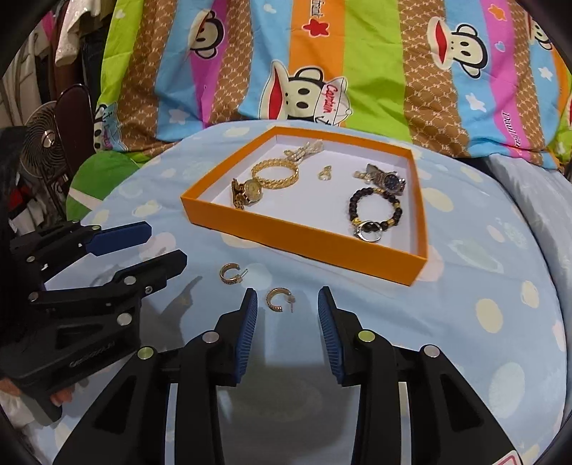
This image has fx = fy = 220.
Quick one: depth of pixel column 157, row 277, in cm? 11.1
Is pixel column 350, row 400 or pixel column 181, row 290 the nearer one? pixel column 350, row 400
Let me know the depth of pixel column 169, row 295. Report lengths in cm. 15.2
what is distance of pixel column 157, row 187 to the camera
Report lengths in cm. 26.4
